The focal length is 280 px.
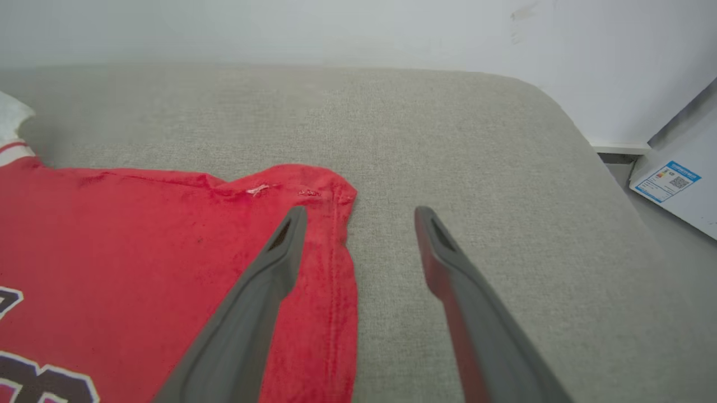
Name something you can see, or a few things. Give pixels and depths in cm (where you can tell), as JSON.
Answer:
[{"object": "pale wall", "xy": [279, 28], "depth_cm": 49.9}, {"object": "blue label", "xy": [670, 181]}, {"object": "grey cushion", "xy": [476, 140], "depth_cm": 28.4}]

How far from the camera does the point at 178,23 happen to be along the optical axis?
1.607ft

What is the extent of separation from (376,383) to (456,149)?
0.212m

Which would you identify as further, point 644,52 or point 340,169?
point 644,52

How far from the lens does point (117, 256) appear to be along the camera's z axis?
186mm

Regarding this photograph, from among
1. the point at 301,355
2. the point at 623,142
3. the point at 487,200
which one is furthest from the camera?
the point at 623,142

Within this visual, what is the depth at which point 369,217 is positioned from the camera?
0.711ft

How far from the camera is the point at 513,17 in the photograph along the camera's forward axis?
481mm

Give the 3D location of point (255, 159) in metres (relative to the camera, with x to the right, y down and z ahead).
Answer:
(-0.091, -0.034, 0.245)

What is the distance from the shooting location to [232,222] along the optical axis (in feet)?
0.658

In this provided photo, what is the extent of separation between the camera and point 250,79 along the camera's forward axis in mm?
339

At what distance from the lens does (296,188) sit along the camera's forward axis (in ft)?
0.637

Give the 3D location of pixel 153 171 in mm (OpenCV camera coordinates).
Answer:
(-171, -22, 227)

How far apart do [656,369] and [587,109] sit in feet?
2.156

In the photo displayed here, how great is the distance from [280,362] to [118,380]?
92 millimetres

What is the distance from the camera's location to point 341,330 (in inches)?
6.59

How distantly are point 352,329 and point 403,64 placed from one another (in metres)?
0.527
